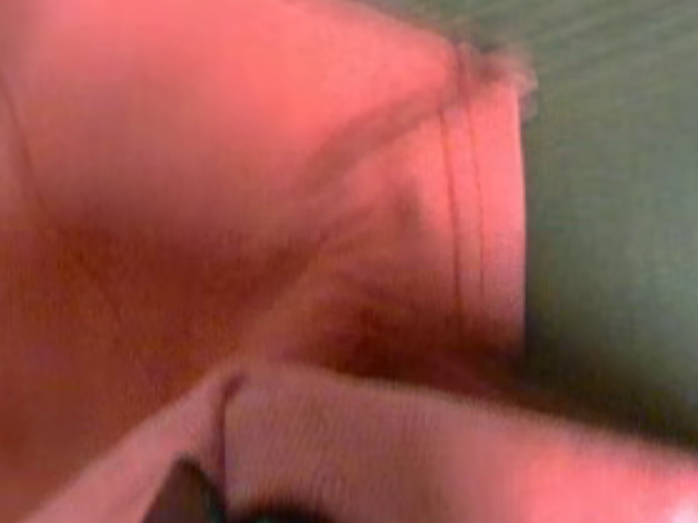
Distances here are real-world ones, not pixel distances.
The estimated distance from the spot at pixel [649, 319] to the spot at pixel [449, 173] is 5.1 cm.
In camera coordinates, the spot at pixel [233, 193] has a depth of 18.8 cm.
Taking depth into account, the spot at pixel [649, 131] and the spot at pixel [669, 31] are 2.1 cm apart.
The distance between the camera and the spot at pixel [449, 173] comes out to 17.4 cm.
From where the picture was taken, the spot at pixel [196, 166] is about 19.1 cm away.
The spot at pixel [649, 131] has a depth from the camera of 17.9 cm.
